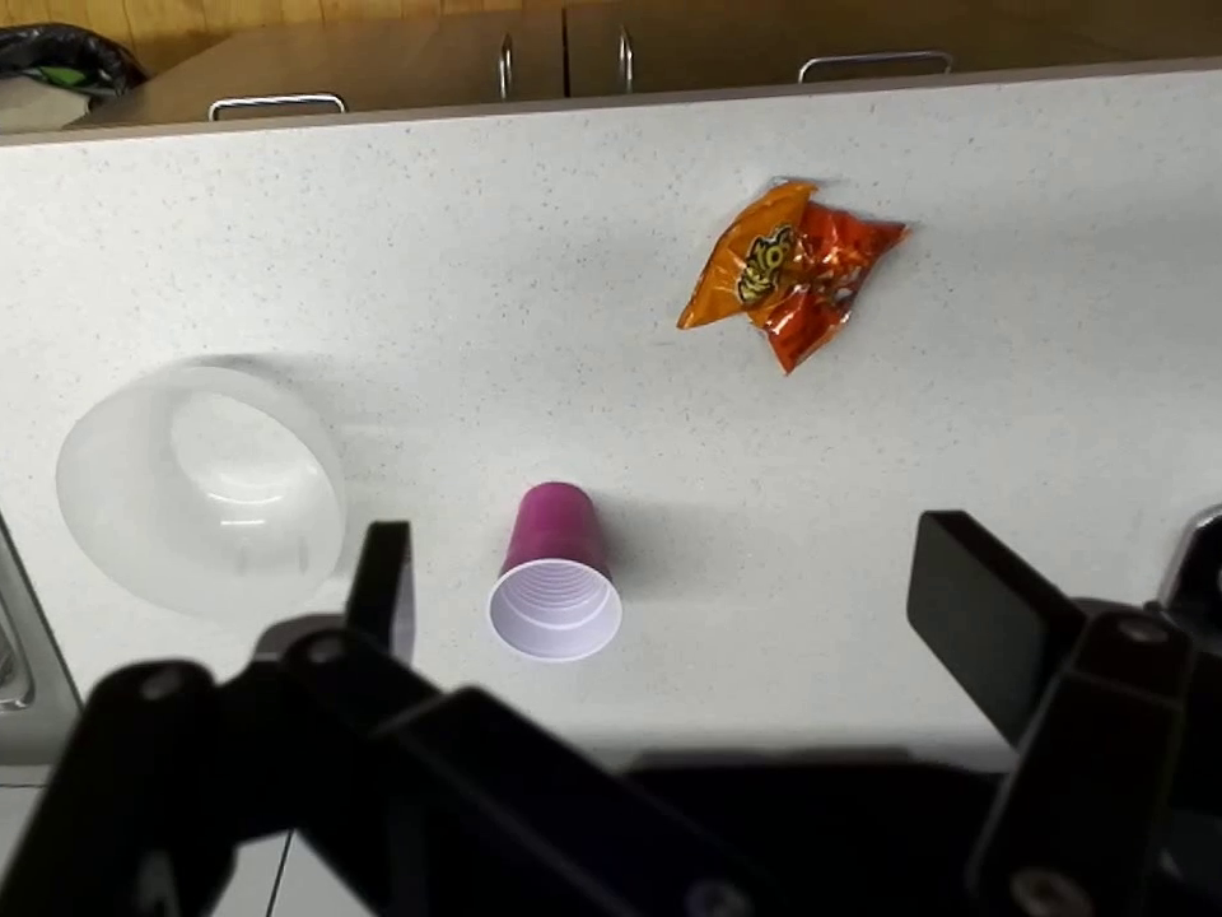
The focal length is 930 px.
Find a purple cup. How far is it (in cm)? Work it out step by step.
Location: (556, 603)
Endpoints: (523, 496), (568, 660)
Apparent size = sqrt((568 - 523)**2 + (660 - 496)**2) = 170 px
Real size ~ 12.4 cm
Distance from the camera = focal length * real size / apparent size = 930 * 12.4 / 170 = 67.8 cm
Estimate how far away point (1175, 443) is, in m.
0.649
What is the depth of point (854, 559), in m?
0.725
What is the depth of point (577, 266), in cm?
61.6
